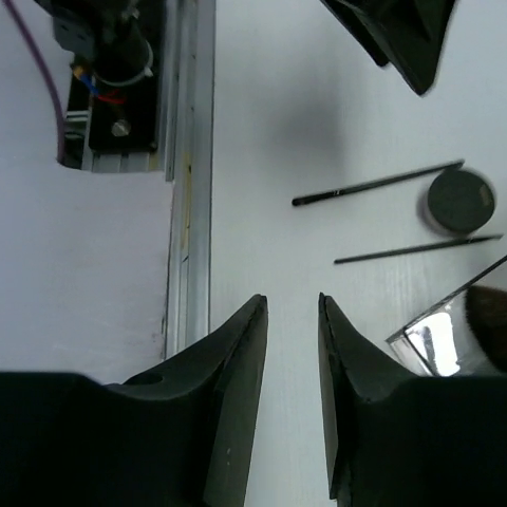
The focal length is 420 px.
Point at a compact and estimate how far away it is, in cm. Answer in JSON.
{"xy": [458, 203], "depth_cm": 37.9}
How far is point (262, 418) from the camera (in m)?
0.358
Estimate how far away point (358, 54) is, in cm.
45.6
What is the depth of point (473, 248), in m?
0.394
